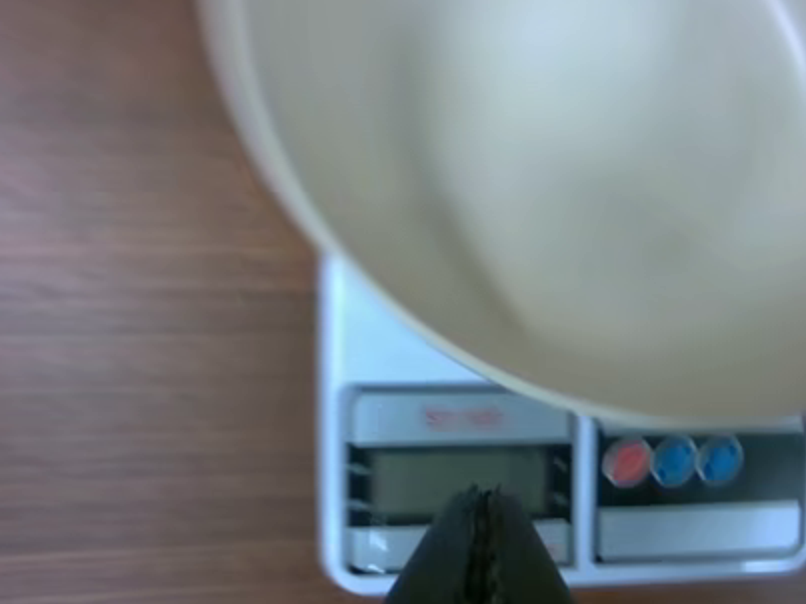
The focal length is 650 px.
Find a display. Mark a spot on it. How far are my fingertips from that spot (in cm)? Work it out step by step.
Where the fingertips would meet: at (484, 527), depth ≈ 9.5 cm
Display: at (421, 477), depth ≈ 18.9 cm
Ahead = object depth - fingertip depth = 18.9 - 9.5 = 9.4 cm
Right of the fingertips ≈ -2.0 cm
Down from the fingertips ≈ 1.9 cm
Straight-line distance = √(ahead² + right² + down²) = √(9.4² + (-2.0)² + 1.9²) = 9.8 cm
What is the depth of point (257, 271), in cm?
20.8
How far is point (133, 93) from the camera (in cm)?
20.9
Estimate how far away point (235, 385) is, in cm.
20.5
